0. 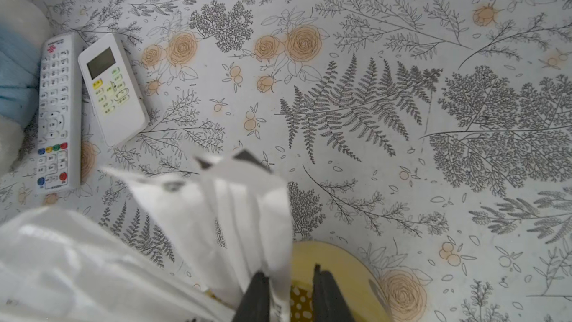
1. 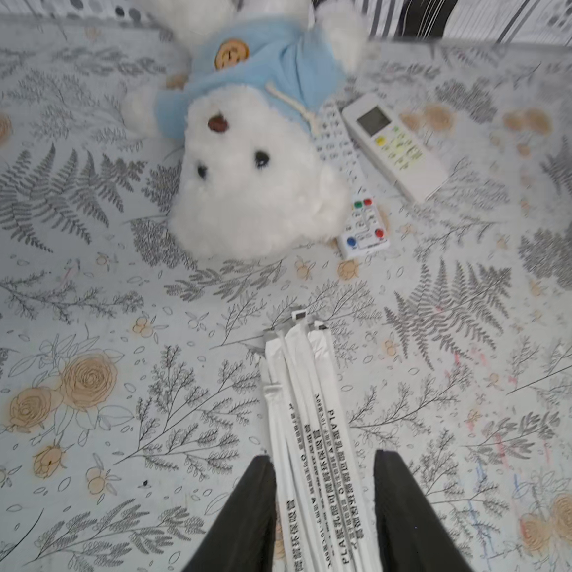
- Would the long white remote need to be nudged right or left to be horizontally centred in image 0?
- Right.
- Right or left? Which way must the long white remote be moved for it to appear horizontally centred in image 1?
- Left.
